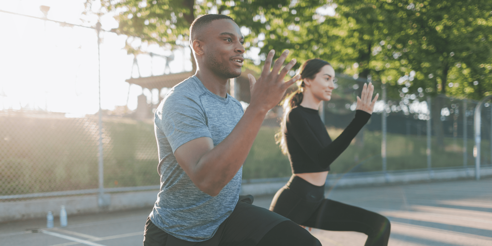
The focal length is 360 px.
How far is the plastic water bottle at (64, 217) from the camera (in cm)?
598.4
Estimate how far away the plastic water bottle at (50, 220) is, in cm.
590.2
